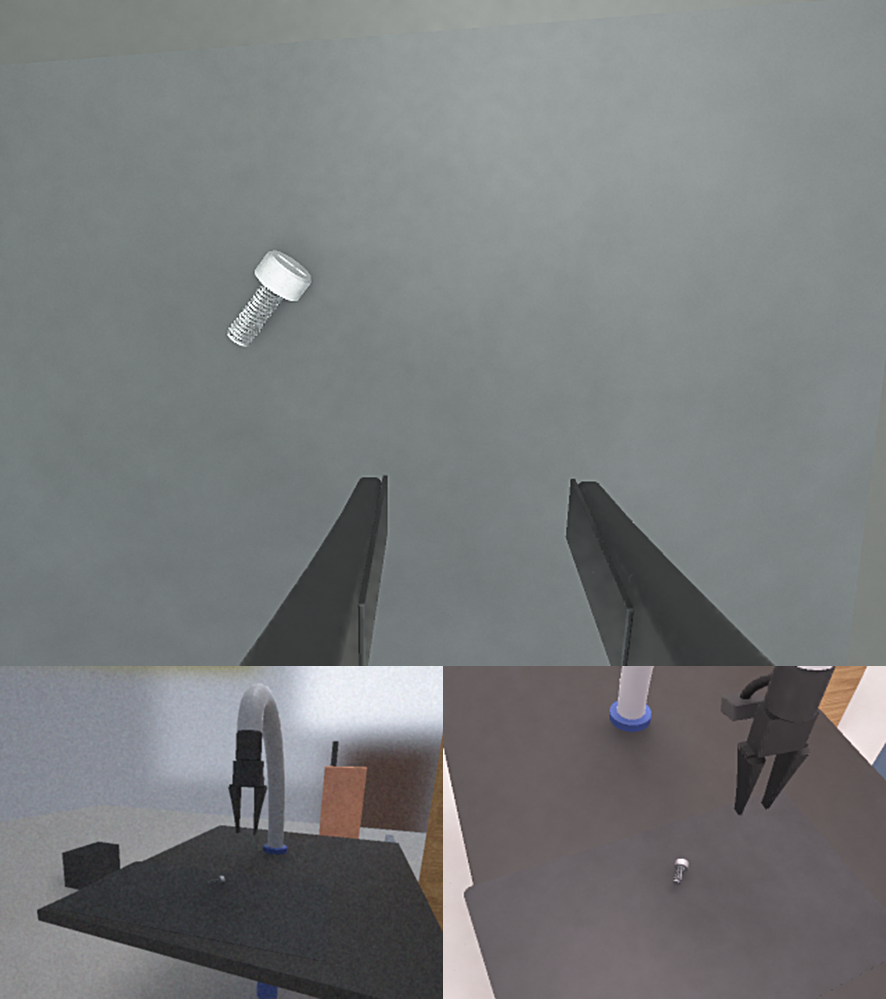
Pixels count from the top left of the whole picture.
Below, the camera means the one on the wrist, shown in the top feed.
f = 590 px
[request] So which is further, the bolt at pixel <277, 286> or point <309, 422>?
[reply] Point <309, 422> is further.
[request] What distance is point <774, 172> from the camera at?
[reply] That's 26.7cm.
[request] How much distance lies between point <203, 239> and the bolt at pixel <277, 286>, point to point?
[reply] It's about 4.8cm.
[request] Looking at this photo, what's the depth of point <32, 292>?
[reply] Point <32, 292> sits about 27.6cm away.
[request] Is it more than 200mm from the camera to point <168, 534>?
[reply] yep
